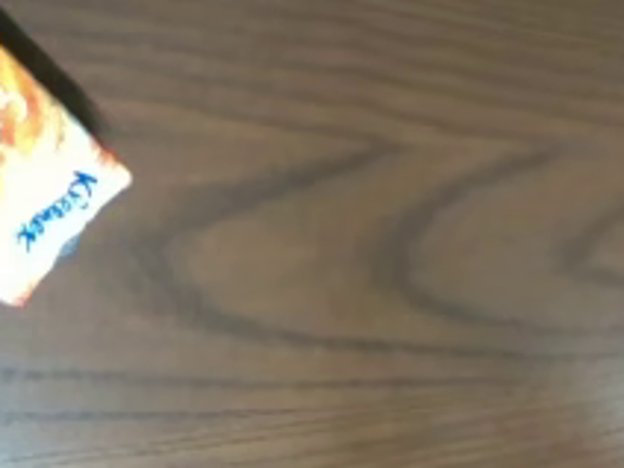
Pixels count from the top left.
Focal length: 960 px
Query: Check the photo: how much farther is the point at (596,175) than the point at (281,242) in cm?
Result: The point at (596,175) is farther by 7.5 cm.
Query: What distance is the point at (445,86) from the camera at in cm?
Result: The camera is 35.8 cm from the point at (445,86).
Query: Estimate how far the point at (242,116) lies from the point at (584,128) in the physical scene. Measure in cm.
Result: 15.9 cm or so.
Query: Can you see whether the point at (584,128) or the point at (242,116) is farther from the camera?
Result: That would be the point at (584,128).
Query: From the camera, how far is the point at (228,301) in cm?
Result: Somewhere near 32.4 cm.
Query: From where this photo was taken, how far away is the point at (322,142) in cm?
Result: I'd estimate 33.4 cm.
